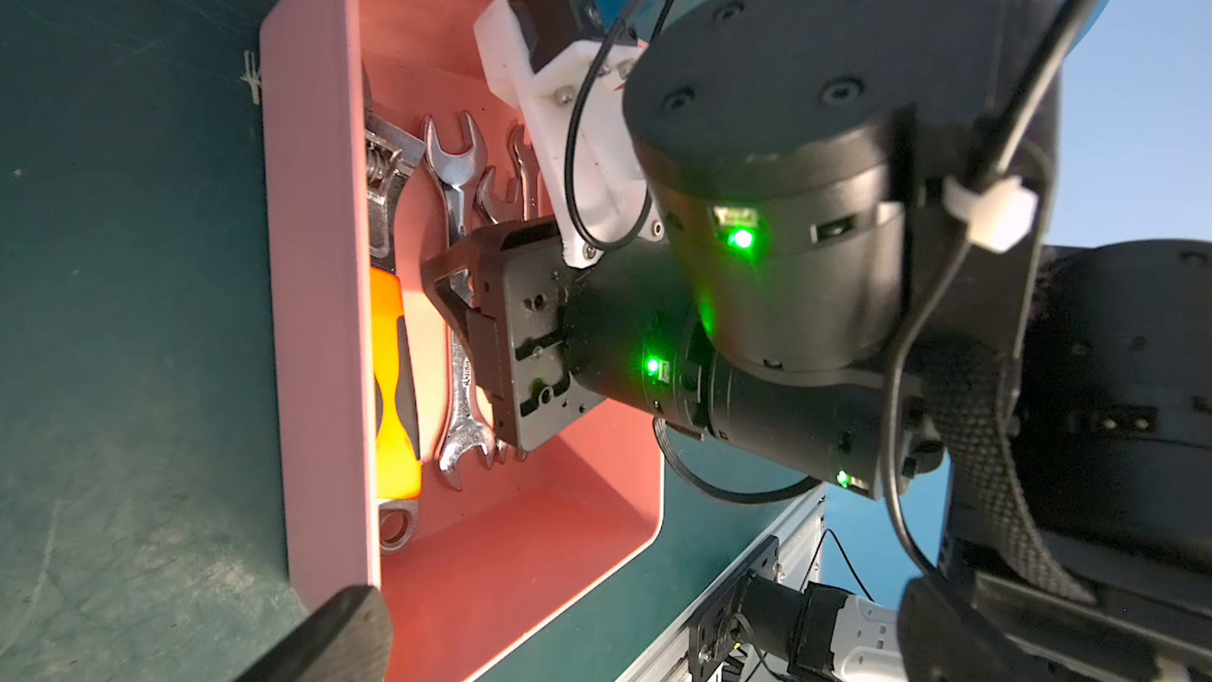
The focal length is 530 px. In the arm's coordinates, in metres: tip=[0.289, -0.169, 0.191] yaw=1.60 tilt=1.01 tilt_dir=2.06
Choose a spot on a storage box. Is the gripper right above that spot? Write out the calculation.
Storage box: at (517, 542)
Where the gripper would land: (354, 430)
Error right in the image: about 0.088 m
Error up in the image: about -0.088 m
Image right, in the arm's axes = (cos(yaw), sin(yaw)) = (cos(1.60), sin(1.60)) = (-0.029, 1.000)
Image up, in the arm's axes = (-sin(yaw), cos(yaw)) = (-1.000, -0.029)
Move = error right * image right + error up * image up = 0.088 * (-0.029, 1.000) + (-0.088) * (-1.000, -0.029) = (0.085, 0.091) m
Target = tip + move = (0.289, -0.169) + (0.085, 0.091) = (0.374, -0.078) m
Distance to move = sqrt(0.085^2 + 0.091^2) = 0.125 m
Lined up (within 0.02 m)? 0.125 >= 0.02, so no
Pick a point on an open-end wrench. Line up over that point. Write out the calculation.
Open-end wrench: at (454, 169)
Where the gripper would land: (354, 430)
Error right in the image: about 0.078 m
Error up in the image: about 0.080 m
Image right, in the arm's axes = (cos(yaw), sin(yaw)) = (cos(1.60), sin(1.60)) = (-0.029, 1.000)
Image up, in the arm's axes = (-sin(yaw), cos(yaw)) = (-1.000, -0.029)
Move = error right * image right + error up * image up = 0.078 * (-0.029, 1.000) + 0.080 * (-1.000, -0.029) = (-0.082, 0.076) m
Target = tip + move = (0.289, -0.169) + (-0.082, 0.076) = (0.207, -0.093) m
Distance to move = sqrt((-0.082)^2 + 0.076^2) = 0.112 m
Lined up already (within 0.02 m)? 0.112 >= 0.02, so no
